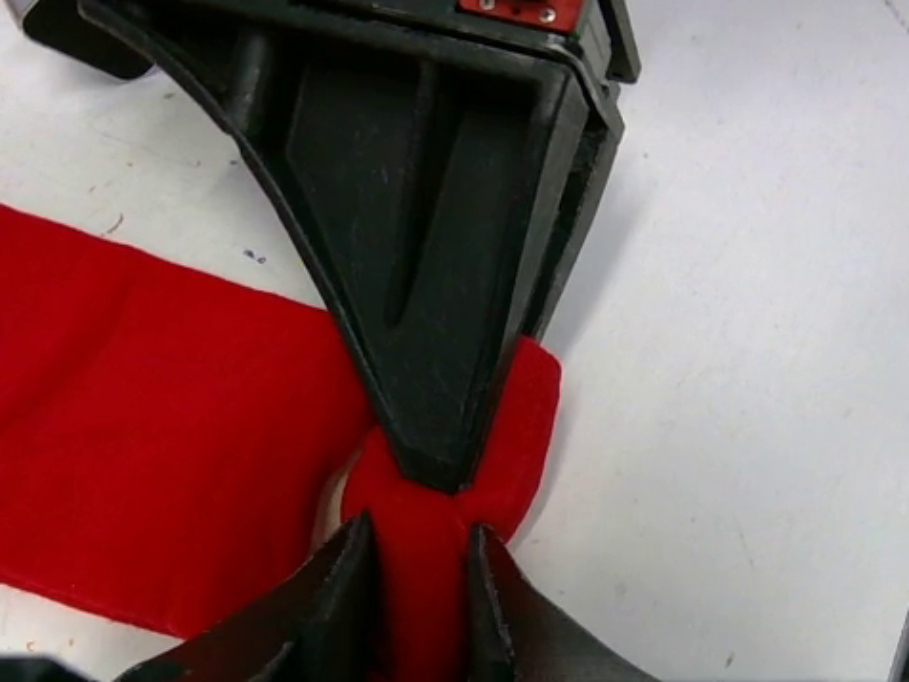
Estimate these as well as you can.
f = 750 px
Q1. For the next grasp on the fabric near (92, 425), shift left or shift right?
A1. left

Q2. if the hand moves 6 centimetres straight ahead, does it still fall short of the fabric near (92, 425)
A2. no

